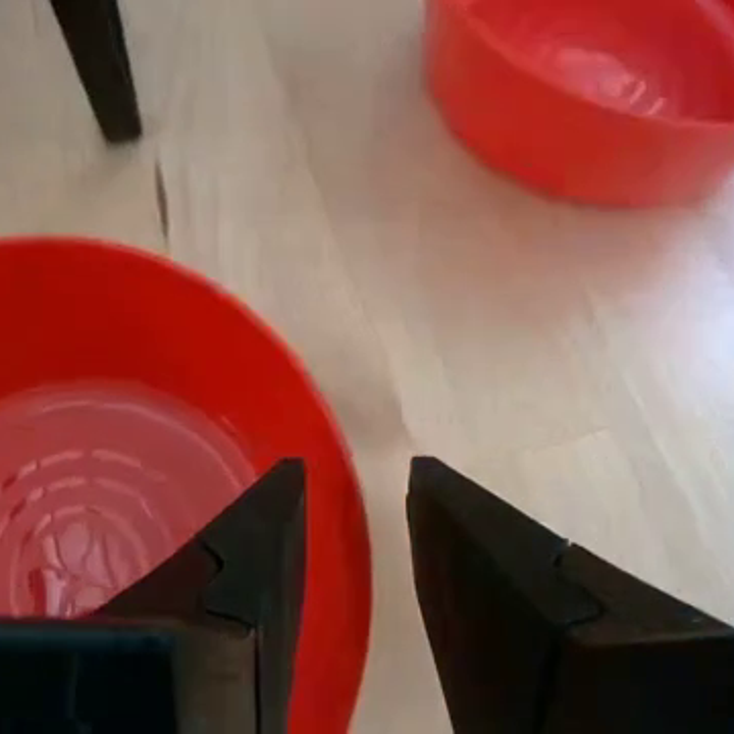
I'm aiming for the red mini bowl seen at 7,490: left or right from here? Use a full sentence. From the hand's current position, the red mini bowl seen at 7,490 is to the left.
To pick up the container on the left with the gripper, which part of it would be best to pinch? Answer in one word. Rim
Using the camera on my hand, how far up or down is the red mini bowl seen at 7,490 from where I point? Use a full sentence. In the gripper frame, the vertical correction needed to align with the red mini bowl seen at 7,490 is 1.3 cm down.
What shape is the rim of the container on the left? Its rim is curved and looks round.
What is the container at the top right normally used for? Holding food or small items
